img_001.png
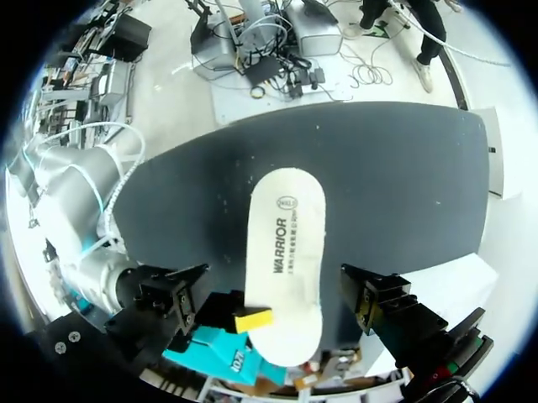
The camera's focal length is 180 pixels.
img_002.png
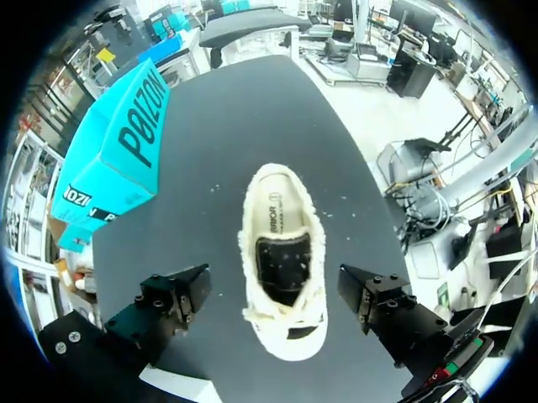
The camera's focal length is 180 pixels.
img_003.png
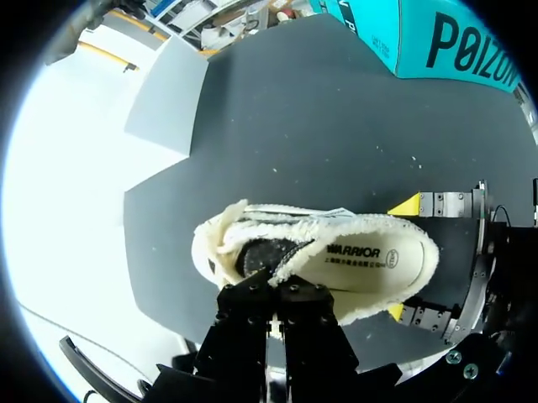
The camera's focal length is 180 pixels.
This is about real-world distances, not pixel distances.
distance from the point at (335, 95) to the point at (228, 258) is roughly 23.0 centimetres
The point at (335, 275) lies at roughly 15.2 centimetres from the camera.
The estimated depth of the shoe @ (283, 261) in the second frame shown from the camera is 17.5 centimetres.
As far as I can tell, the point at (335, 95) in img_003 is 19.1 centimetres from the camera.
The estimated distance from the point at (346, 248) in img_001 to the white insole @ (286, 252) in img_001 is 21.9 centimetres.
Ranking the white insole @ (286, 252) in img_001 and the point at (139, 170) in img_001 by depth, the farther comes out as the point at (139, 170) in img_001.
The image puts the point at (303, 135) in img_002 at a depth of 30.3 centimetres.
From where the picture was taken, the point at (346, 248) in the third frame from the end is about 32.3 centimetres away.
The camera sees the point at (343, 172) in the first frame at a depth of 28.5 centimetres.
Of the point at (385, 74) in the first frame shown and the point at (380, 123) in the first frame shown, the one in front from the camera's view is the point at (380, 123) in the first frame shown.
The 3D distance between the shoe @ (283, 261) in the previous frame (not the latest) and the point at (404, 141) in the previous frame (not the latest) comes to 100.0 centimetres.
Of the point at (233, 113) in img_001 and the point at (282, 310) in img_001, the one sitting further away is the point at (233, 113) in img_001.
